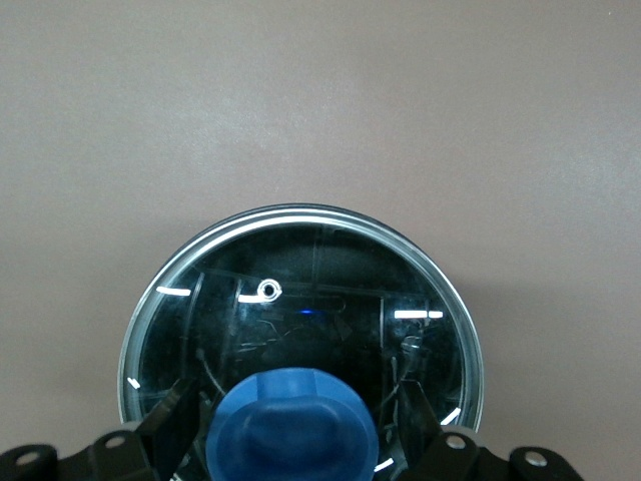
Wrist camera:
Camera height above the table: 265 millimetres
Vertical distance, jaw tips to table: 107 millimetres
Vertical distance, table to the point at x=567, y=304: 0 millimetres
